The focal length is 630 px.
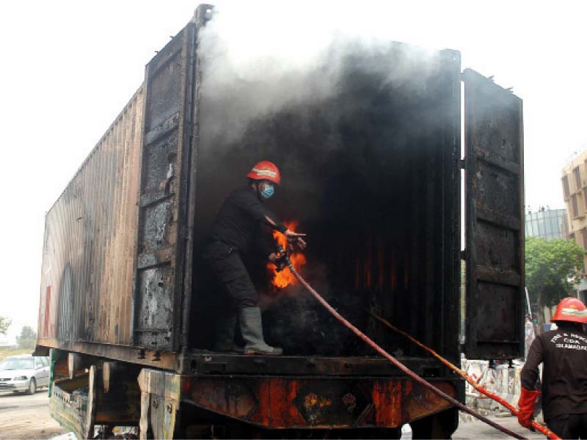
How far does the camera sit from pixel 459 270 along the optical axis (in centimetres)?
526

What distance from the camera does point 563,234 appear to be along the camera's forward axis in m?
63.8

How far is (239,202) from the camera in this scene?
5695mm

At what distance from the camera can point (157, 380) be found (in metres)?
4.67

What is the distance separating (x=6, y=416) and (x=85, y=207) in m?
7.30

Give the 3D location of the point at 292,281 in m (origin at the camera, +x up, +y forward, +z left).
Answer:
(-0.68, 7.07, 0.01)

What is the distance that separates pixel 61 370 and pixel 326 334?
19.0 feet

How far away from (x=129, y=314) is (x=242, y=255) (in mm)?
1909

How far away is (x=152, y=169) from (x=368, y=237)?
2.72m

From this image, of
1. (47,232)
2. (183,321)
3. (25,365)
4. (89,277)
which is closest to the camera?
(183,321)

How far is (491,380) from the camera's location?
51.2 ft

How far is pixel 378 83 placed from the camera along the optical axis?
20.6 feet

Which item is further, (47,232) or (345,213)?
(47,232)

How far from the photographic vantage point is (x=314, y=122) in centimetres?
720

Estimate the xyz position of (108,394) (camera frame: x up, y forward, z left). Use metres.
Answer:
(-1.84, 6.67, 1.95)

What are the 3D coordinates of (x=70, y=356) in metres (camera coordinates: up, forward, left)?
(-1.94, 8.98, 3.15)

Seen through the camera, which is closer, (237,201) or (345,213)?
(237,201)

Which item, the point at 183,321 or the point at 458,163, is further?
the point at 458,163

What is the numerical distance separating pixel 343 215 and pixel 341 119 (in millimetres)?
1138

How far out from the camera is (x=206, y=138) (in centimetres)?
721

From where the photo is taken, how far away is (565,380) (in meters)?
4.91

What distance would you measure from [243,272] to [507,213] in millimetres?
2398

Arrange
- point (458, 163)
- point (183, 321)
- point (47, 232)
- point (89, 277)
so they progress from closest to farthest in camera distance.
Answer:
point (183, 321), point (458, 163), point (89, 277), point (47, 232)
